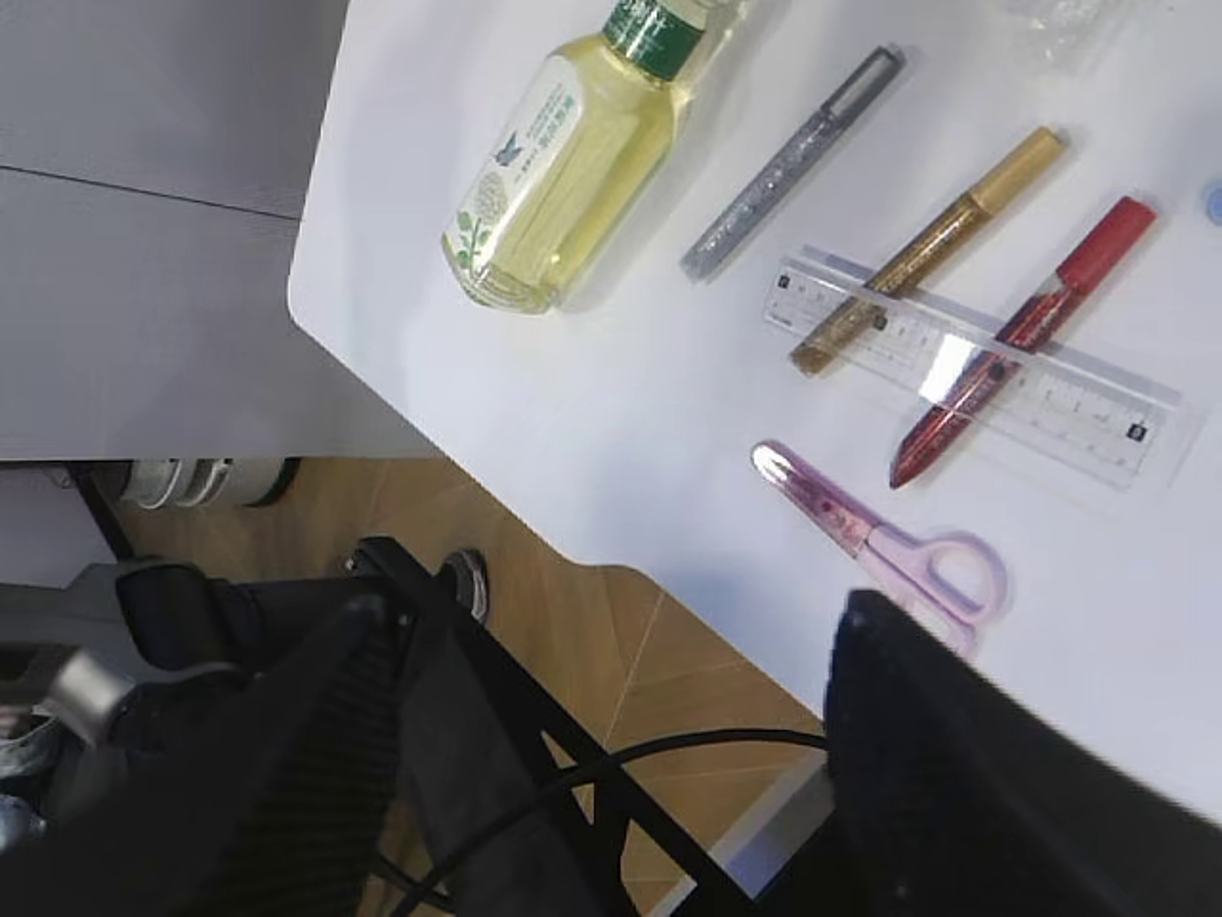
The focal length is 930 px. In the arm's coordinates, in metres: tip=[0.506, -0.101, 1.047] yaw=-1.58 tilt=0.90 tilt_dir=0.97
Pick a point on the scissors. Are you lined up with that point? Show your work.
Scissors: at (905, 564)
Spot straight below the gripper: (1181, 509)
Error right in the picture ≈ -0.096 m
Error up in the picture ≈ -0.026 m
Picture right, in the arm's axes = (cos(yaw), sin(yaw)) = (cos(-1.58), sin(-1.58)) = (-0.009, -1.000)
Picture up, in the arm's axes = (-sin(yaw), cos(yaw)) = (1.000, -0.009)
Move = error right × picture right + error up × picture up = -0.096 × (-0.009, -1.000) + (-0.026) × (1.000, -0.009) = (-0.025, 0.096) m
Goal = tip + move = (0.506, -0.101) + (-0.025, 0.096) = (0.481, -0.005) m
Distance to move = √((-0.025)² + 0.096²) = 0.099 m
Lined up (within 0.02 m)? 0.099 ≥ 0.02, so no
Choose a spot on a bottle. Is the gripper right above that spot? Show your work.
Bottle: at (592, 132)
Spot straight below the gripper: (1181, 509)
Error right in the picture ≈ -0.228 m
Error up in the picture ≈ 0.169 m
Picture right, in the arm's axes = (cos(yaw), sin(yaw)) = (cos(-1.58), sin(-1.58)) = (-0.009, -1.000)
Picture up, in the arm's axes = (-sin(yaw), cos(yaw)) = (1.000, -0.009)
Move = error right × picture right + error up × picture up = -0.228 × (-0.009, -1.000) + 0.169 × (1.000, -0.009) = (0.171, 0.226) m
Goal = tip + move = (0.506, -0.101) + (0.171, 0.226) = (0.677, 0.125) m
Distance to move = √(0.171² + 0.226²) = 0.283 m
Lined up (within 0.02 m)? 0.283 ≥ 0.02, so no
